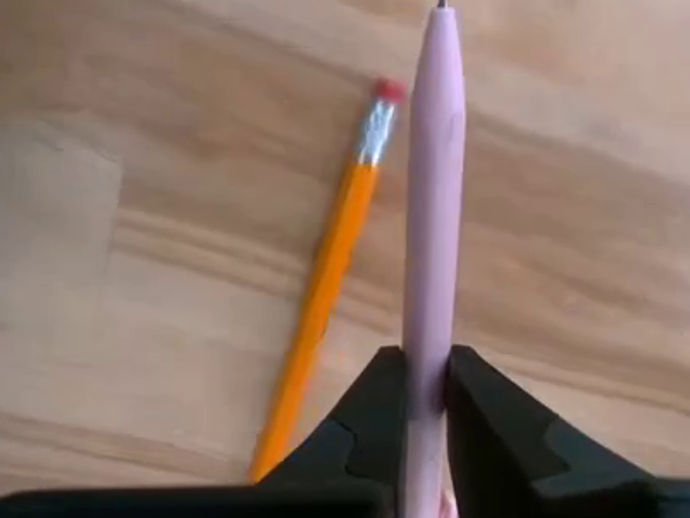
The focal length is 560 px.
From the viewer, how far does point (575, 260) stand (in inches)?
5.94

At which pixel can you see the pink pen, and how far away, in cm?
(431, 190), 9.4 cm

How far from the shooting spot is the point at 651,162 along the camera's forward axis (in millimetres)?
144

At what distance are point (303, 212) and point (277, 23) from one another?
45 mm

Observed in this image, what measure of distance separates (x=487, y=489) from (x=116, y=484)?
13.3cm

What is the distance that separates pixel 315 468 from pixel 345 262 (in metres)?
0.087

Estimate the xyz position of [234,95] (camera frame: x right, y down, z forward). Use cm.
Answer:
(-2.6, -3.9, 13.5)

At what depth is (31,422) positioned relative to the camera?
0.158m

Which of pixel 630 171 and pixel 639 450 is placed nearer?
pixel 630 171

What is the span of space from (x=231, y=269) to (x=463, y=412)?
0.275 feet

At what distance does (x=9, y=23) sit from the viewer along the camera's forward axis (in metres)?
0.129

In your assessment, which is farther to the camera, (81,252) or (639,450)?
(639,450)

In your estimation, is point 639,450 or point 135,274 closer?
point 135,274

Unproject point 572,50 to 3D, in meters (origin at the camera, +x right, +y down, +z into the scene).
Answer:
(0.056, -0.051, 0.136)

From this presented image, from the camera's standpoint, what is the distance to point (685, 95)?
0.140 meters

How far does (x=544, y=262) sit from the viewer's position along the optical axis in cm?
15.1

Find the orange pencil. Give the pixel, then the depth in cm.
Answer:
(324, 284), 14.6 cm

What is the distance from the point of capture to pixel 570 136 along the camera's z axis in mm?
142

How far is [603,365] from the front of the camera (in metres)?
0.161
